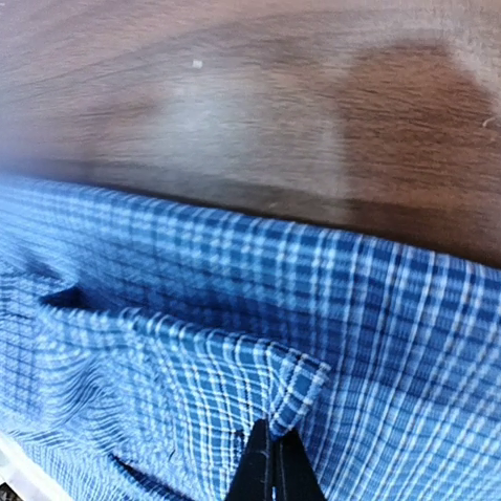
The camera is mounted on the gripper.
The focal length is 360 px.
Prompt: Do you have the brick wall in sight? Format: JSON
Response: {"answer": false}

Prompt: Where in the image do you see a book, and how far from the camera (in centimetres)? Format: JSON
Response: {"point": null, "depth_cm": null}

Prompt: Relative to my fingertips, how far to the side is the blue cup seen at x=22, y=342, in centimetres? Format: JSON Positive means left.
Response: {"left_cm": null}

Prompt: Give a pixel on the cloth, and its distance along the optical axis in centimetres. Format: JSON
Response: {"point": [293, 386], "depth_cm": 9.6}

